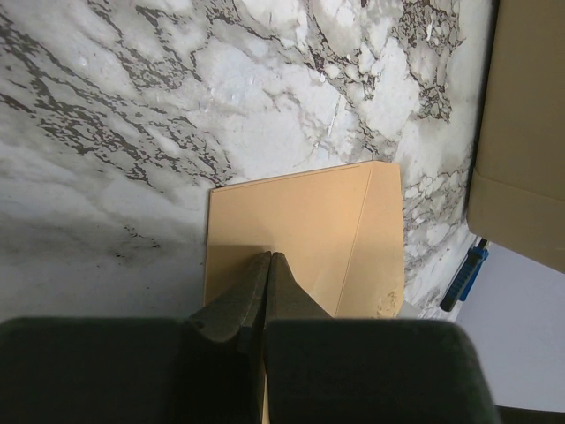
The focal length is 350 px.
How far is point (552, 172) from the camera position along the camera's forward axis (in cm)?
28.4

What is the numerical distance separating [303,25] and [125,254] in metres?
0.096

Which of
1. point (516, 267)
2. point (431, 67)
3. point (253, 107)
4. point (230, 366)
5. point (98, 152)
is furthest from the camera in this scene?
point (516, 267)

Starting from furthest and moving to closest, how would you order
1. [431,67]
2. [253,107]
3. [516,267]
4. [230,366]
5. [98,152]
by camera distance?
[516,267] > [431,67] > [253,107] > [98,152] > [230,366]

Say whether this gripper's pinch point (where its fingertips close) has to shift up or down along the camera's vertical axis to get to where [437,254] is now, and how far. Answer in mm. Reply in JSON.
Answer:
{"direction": "down", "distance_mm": 25}

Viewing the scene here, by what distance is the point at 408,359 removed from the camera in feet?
0.101

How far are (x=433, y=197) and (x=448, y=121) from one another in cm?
7.0

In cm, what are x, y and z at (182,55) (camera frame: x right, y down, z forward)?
(-2.8, -4.3, 9.2)

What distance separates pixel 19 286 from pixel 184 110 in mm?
62

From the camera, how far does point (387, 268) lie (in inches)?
9.15

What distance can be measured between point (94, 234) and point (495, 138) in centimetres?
32.5

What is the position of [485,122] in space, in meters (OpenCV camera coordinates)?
(0.176, -0.082, 0.300)

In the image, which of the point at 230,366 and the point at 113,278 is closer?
the point at 230,366

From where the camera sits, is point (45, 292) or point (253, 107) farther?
point (253, 107)

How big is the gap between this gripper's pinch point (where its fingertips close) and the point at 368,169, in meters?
0.081

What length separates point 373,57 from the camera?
15.7cm

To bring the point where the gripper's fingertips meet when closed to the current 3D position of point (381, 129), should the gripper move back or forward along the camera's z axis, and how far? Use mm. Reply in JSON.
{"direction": "forward", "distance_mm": 38}

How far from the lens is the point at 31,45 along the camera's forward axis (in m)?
0.069

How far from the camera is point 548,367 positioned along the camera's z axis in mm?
663

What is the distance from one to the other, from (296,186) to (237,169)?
35mm

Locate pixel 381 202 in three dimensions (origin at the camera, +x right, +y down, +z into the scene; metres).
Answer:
(0.059, -0.008, 0.212)

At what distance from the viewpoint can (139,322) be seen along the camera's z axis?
3.3 centimetres

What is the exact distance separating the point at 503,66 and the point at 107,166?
284 millimetres

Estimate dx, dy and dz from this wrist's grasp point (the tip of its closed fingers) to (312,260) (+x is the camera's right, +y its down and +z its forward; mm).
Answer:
(21, 4, 32)

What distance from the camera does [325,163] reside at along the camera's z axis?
16.0 centimetres

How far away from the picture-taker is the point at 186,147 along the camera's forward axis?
0.341ft
